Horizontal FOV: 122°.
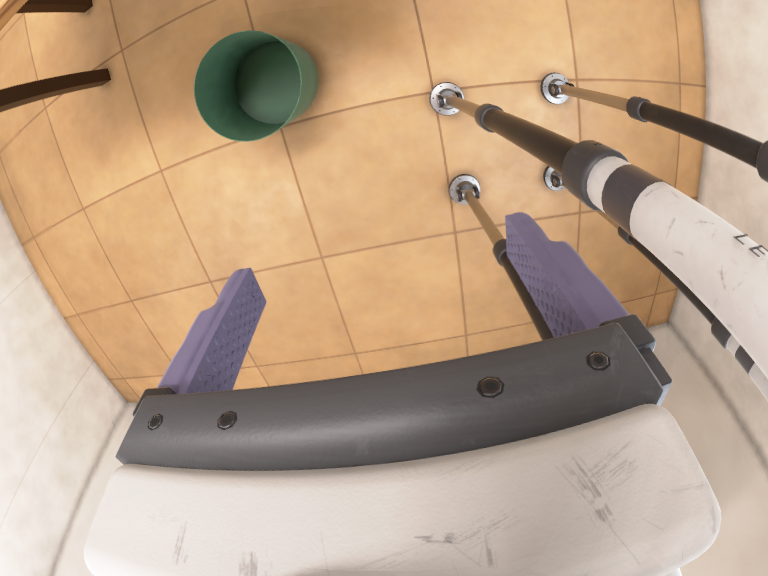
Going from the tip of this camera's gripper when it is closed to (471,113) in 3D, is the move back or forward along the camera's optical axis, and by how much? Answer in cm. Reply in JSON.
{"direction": "forward", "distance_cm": 47.1}

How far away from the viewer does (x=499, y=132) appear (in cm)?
47.6

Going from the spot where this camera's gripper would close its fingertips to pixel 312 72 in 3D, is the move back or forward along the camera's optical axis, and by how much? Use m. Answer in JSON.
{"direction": "forward", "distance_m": 0.637}

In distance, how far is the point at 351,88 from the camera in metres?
0.895

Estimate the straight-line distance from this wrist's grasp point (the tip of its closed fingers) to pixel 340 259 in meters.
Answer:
1.060

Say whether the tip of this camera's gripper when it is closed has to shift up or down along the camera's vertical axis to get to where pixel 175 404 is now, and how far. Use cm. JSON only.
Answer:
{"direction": "down", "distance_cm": 3.8}

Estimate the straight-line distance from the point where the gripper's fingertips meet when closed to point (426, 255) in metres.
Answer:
1.055

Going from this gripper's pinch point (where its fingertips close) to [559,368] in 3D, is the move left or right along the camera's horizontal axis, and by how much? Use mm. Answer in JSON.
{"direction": "right", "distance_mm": 34}

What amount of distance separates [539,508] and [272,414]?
0.160 feet

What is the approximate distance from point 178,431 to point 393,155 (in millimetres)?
1034

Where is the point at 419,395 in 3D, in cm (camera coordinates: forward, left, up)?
(6.0, -0.6, -1.9)

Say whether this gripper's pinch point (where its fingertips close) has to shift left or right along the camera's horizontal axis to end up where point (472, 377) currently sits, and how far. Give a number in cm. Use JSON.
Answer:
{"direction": "right", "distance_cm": 1.8}

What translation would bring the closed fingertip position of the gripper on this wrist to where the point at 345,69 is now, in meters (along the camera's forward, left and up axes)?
(0.712, 0.103, 0.589)

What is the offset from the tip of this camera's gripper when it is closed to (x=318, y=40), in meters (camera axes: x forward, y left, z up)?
(0.662, 0.176, 0.663)

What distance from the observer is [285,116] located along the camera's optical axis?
0.926 meters

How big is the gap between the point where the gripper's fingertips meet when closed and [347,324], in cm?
121.9

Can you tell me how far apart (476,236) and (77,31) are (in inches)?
62.59

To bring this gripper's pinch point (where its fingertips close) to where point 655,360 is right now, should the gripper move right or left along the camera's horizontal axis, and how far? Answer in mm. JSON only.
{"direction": "right", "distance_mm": 65}

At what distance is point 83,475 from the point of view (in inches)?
48.06

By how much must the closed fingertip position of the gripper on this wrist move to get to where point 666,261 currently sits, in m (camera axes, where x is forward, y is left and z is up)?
(0.023, -0.177, 0.004)
